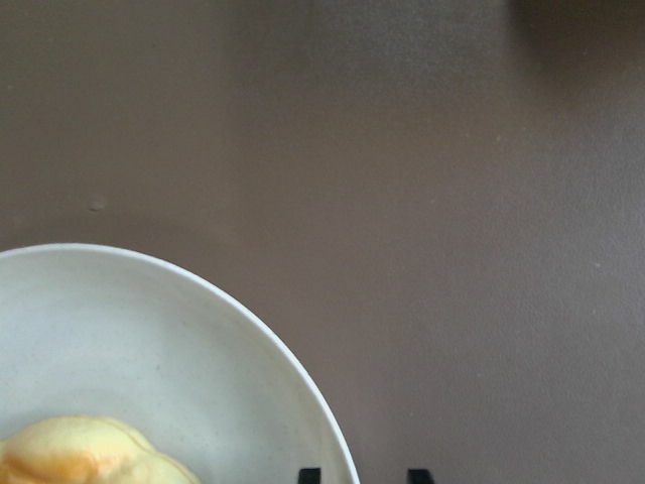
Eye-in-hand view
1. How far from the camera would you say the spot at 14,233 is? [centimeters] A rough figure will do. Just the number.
18
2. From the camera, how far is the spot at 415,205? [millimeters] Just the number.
167
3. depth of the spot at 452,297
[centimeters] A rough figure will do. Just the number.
16
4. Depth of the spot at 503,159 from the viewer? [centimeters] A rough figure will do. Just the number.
16
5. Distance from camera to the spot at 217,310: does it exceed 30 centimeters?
No
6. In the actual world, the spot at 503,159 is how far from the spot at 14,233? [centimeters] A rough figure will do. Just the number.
19
